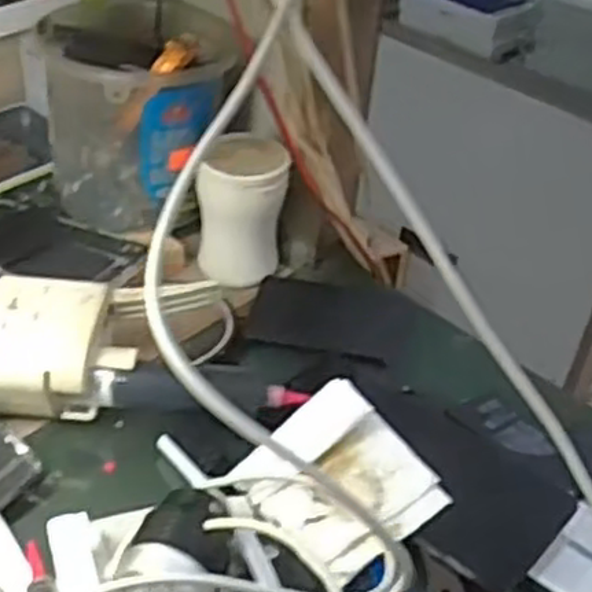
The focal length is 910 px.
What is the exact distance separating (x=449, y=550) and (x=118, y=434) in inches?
6.89

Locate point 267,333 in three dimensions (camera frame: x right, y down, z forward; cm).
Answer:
(-1.7, 2.1, 52.1)

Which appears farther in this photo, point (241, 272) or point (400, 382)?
point (241, 272)

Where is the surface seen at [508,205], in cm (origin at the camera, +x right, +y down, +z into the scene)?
(28.4, -12.2, 123.8)

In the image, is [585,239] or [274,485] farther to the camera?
[585,239]

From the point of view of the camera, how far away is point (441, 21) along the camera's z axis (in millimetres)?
1194

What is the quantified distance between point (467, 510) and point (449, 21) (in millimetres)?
893

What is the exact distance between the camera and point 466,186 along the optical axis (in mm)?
1275

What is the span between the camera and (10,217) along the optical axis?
0.59 m

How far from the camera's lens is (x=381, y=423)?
0.45 meters

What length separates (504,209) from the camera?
4.081 feet

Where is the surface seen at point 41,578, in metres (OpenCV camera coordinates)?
(-0.108, 0.121, 0.383)

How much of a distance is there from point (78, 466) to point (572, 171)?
2.807ft

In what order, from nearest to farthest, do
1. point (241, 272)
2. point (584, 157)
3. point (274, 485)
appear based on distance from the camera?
point (274, 485), point (241, 272), point (584, 157)

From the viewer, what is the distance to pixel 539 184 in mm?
1195

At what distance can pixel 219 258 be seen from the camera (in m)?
0.56

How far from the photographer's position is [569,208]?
1171 millimetres

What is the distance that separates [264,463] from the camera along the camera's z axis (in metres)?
0.44

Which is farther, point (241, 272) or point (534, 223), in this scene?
point (534, 223)

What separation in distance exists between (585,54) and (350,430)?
75.8 cm

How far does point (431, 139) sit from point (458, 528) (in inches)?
36.27

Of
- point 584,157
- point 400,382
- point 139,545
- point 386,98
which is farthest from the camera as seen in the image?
point 386,98

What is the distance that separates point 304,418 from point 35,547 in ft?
0.46
